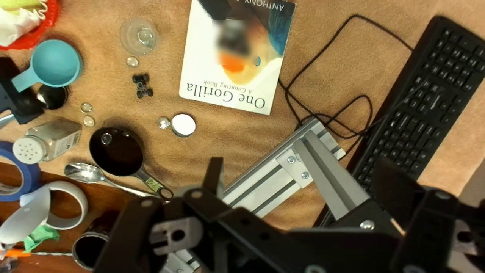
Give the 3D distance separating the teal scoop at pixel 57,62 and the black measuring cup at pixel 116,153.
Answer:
Approx. 17.7 centimeters
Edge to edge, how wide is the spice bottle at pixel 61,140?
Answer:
Approx. 5.5 centimeters
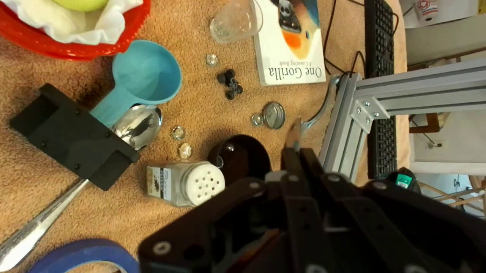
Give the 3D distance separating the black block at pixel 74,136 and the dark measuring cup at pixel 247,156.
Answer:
Approx. 23.1 centimeters
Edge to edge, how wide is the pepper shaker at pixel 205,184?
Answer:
Approx. 4.1 centimeters
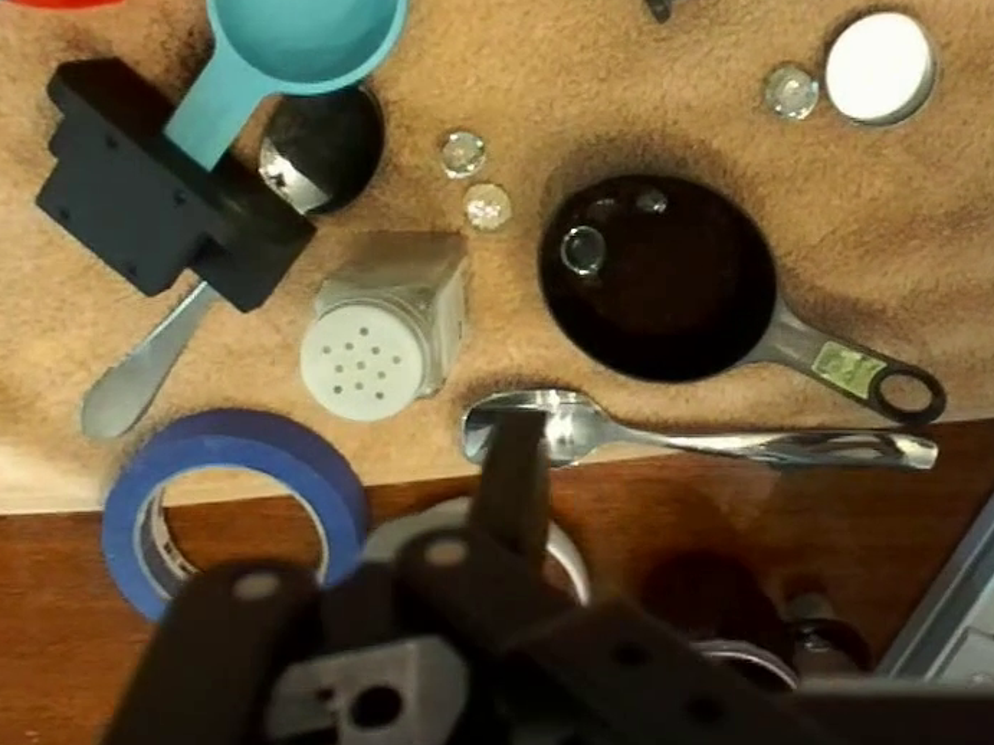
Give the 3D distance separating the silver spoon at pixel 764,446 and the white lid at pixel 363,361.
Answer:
Approx. 19.6 centimeters
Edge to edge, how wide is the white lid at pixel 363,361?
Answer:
Approx. 4.0 centimeters
